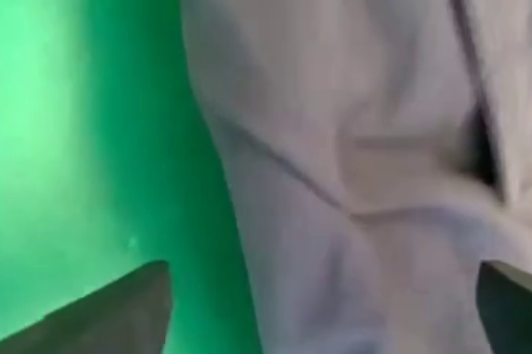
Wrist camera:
fingertips to the grey cloth at (376, 55) along approach axis ... 5 cm.
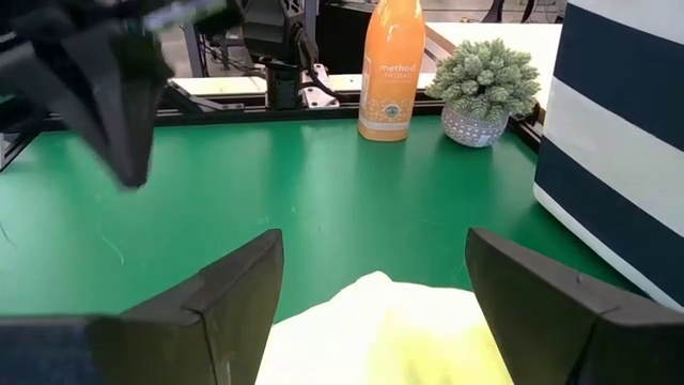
fingertips to the orange bottle at (395, 35) along approach axis ... 37 cm.
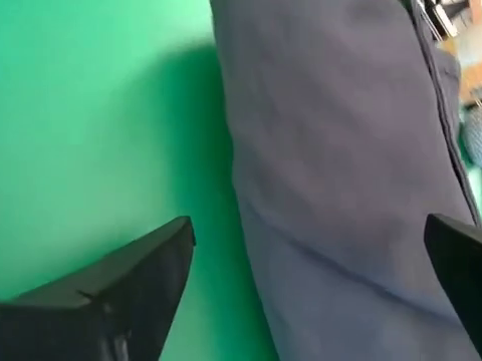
fingertips to the grey cloth at (341, 86) along approach axis ... 3 cm.
